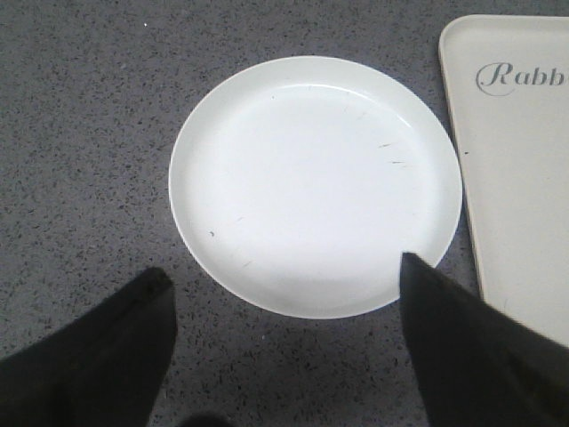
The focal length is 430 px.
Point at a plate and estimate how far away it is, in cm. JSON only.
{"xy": [315, 171], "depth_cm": 29.5}
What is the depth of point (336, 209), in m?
0.283
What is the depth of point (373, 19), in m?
0.359
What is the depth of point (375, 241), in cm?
27.4
